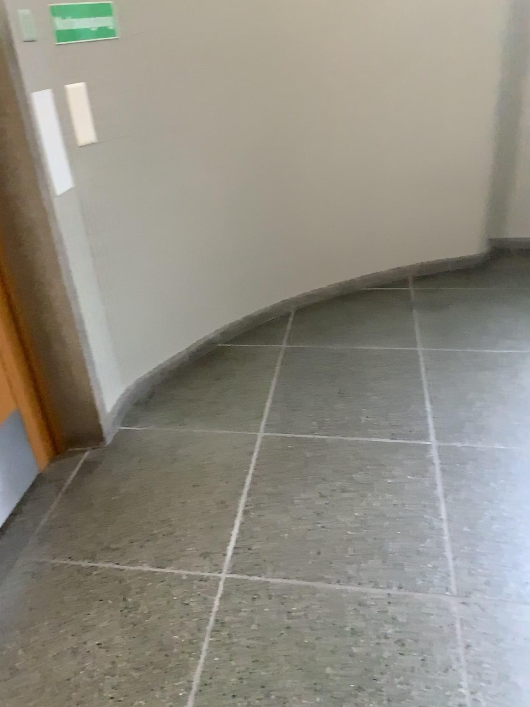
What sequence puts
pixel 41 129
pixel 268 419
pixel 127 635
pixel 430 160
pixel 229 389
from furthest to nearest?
pixel 430 160, pixel 229 389, pixel 268 419, pixel 41 129, pixel 127 635

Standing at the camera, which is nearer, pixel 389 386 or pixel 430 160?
pixel 389 386

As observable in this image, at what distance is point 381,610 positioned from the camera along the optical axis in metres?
1.63

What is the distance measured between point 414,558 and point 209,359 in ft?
4.82

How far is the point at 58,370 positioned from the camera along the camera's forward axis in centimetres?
220

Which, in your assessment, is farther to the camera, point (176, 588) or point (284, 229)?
point (284, 229)

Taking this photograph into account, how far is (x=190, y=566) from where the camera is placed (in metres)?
1.81

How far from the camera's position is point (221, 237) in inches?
114

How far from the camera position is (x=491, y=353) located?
2.81m

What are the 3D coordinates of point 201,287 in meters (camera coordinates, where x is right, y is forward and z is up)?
(-0.31, 2.91, 0.29)

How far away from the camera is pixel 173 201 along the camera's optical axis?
262 centimetres

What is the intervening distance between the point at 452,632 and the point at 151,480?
1.14m

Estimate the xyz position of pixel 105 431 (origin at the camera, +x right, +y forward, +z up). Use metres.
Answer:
(-0.65, 2.39, -0.35)

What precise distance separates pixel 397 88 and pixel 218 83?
106 cm

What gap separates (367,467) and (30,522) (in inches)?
47.5

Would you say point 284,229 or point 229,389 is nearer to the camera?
point 229,389

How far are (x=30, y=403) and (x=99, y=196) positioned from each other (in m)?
0.83

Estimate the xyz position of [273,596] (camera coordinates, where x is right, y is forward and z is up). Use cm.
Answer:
(3, 170, -73)

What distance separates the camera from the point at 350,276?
11.5ft

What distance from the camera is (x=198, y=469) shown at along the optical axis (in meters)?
2.21

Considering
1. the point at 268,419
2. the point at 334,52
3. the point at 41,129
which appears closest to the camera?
the point at 41,129

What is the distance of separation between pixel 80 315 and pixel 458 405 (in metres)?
1.56

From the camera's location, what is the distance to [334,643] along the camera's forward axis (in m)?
1.56
